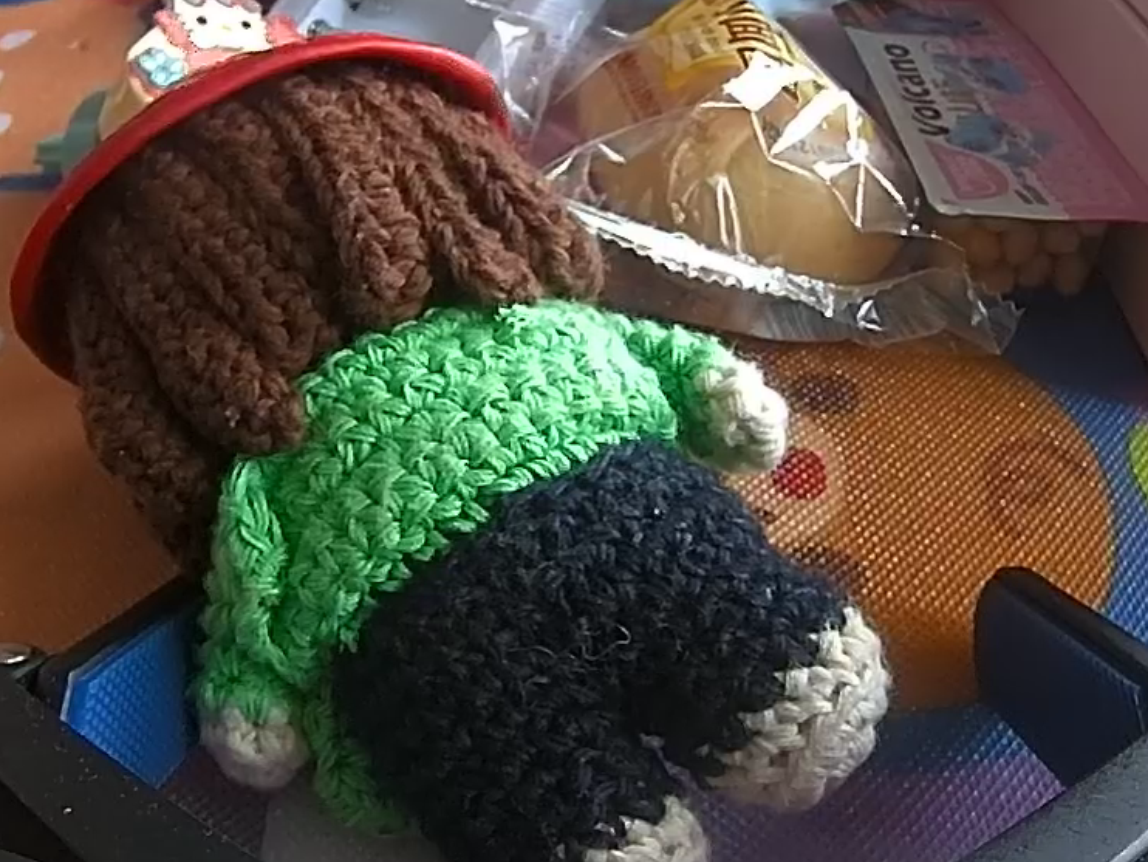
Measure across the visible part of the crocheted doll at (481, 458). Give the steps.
Actual span ≈ 6.5 cm
Edge pixels: (208, 579), (728, 350)
Span in the image = √((728 − 208)² + (579 − 350)²) = 568 px
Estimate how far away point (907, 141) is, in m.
0.209
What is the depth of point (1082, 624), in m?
0.113
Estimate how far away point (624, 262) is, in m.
0.183
